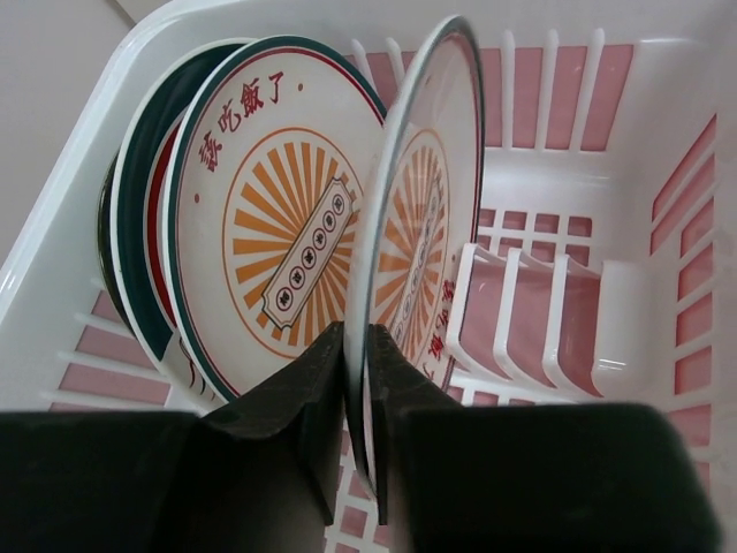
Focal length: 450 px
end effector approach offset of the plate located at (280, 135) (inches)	3.7
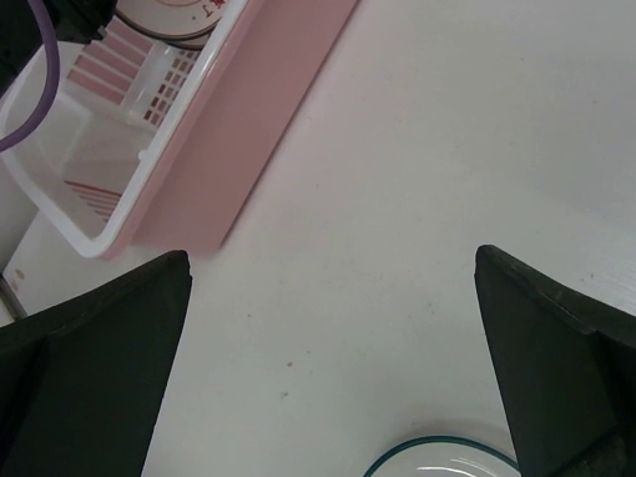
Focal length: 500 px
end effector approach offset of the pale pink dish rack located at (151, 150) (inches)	8.3
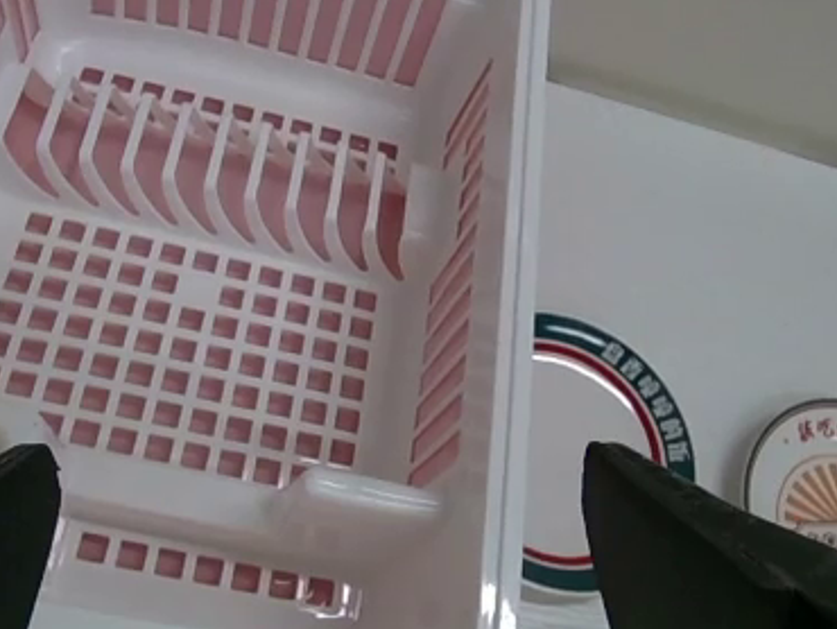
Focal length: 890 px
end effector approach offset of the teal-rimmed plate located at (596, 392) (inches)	10.3
